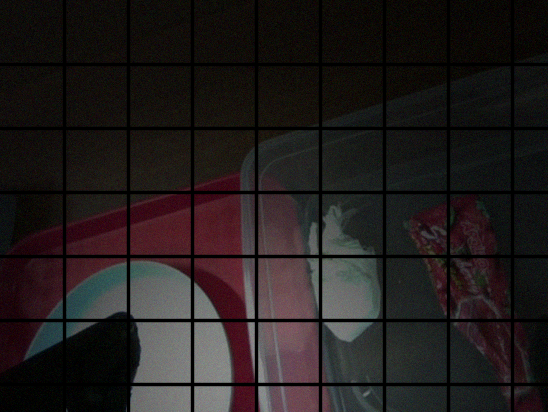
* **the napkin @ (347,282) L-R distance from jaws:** 0.008 m right
